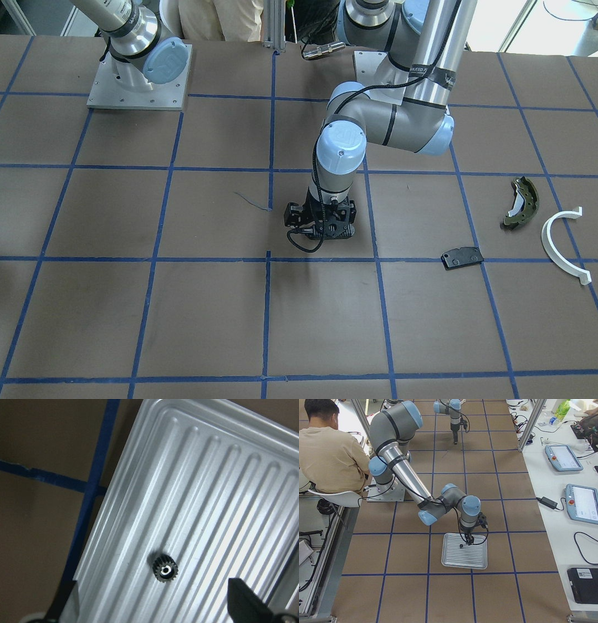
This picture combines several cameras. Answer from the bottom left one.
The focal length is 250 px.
Could you tell me how far to the left or right the ribbed metal tray near column 122, row 502 is from the fingers? -> The arm's lateral step to align the jaws with the ribbed metal tray near column 122, row 502 is 21 millimetres to the left.
Determine if the end effector, advanced 40 millimetres along its pointing direction, would still be short of the ribbed metal tray near column 122, row 502. Answer yes or no. -> yes
